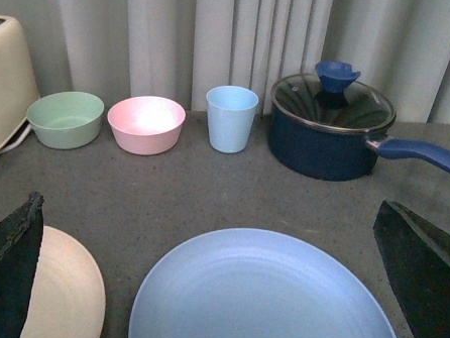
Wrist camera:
Does reaching the light blue plate located at <238, 293> mean moving the hand left or right?
[A] left
[B] right
[B] right
Does reaching the cream-beige plate located at <64, 324> mean moving the hand left or right?
[A] left
[B] right
[A] left
Determine the axial distance between the fingertips and the cream-beige plate located at <64, 324>.
[A] 21.1 in
[B] 5.5 in
[C] 2.8 in
[D] 10.8 in
[B] 5.5 in
Find how much the cream-beige plate located at <64, 324> is above or below the end effector axis, per the wrist camera.
[A] 10.3 in down
[B] 10.3 in up
[A] 10.3 in down
